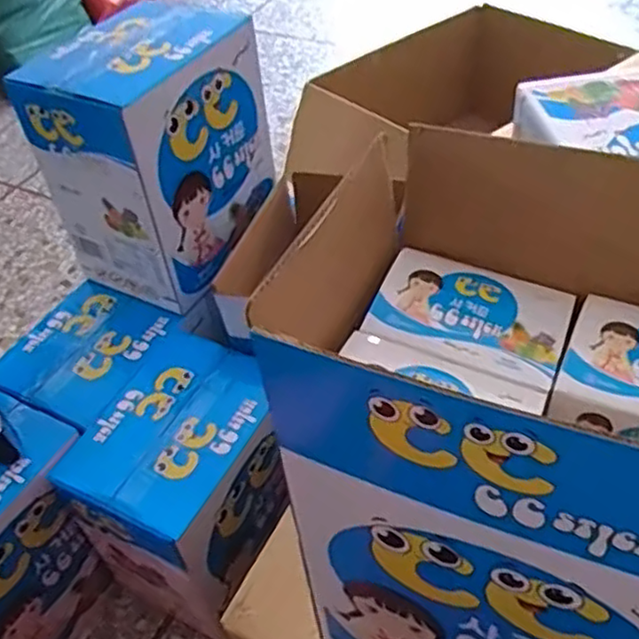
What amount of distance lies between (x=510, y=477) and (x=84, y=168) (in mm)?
832

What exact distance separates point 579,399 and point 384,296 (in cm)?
15.7

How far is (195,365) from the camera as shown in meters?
1.034

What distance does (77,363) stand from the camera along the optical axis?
3.514ft

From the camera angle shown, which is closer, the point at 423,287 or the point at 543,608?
the point at 543,608

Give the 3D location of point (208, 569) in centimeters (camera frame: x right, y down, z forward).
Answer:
(-15.1, 33.7, 92.0)

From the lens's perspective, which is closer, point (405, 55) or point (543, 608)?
point (543, 608)

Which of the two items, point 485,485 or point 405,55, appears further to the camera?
point 405,55

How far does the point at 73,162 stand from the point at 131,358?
0.305m

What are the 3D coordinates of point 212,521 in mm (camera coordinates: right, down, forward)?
(-143, 269, 910)

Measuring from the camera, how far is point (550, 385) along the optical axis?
0.470 metres

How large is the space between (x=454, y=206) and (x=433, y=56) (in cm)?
113.4

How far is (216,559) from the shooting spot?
37.45 inches

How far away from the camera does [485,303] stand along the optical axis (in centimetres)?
51.8

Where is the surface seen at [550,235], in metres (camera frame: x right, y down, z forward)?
(0.176, -0.064, 0.522)

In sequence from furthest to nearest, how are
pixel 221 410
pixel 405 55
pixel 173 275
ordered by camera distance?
pixel 405 55 → pixel 173 275 → pixel 221 410

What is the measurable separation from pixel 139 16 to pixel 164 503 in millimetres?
731

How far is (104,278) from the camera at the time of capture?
1.175 m

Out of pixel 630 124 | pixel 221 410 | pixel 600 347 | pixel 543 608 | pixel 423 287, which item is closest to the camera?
pixel 543 608

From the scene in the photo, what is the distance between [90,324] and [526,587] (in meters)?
0.897

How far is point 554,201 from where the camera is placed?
0.511 meters

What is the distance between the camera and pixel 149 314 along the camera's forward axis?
112.4cm

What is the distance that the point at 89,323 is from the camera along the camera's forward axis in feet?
3.747
